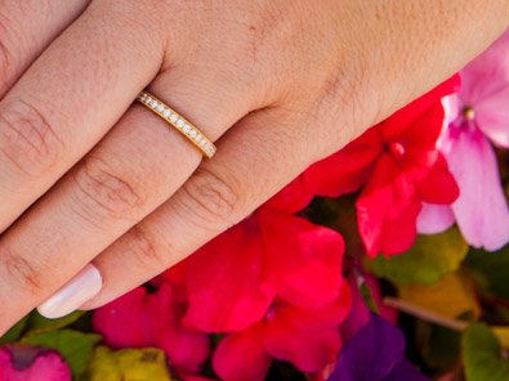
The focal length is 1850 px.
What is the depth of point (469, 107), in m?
0.423
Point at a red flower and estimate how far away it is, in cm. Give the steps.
Pixel: (392, 173)
Edge pixels: (357, 229), (454, 77)
Apparent span = √((454 − 357)² + (229 − 77)²) = 180 px
Physical span ≈ 3.9 cm
Depth = focal length × physical span / apparent span = 1850 × 3.9 / 180 = 40.1 cm
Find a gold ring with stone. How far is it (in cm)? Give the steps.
Pixel: (178, 122)
Edge pixels: (139, 93), (214, 152)
Apparent span = √((214 − 139)² + (152 − 93)²) = 95 px
Physical span ≈ 1.9 cm
Depth = focal length × physical span / apparent span = 1850 × 1.9 / 95 = 37.0 cm
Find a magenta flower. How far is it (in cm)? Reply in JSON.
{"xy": [504, 121], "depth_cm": 42.1}
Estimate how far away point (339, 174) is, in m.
0.404
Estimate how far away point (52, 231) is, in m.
0.384
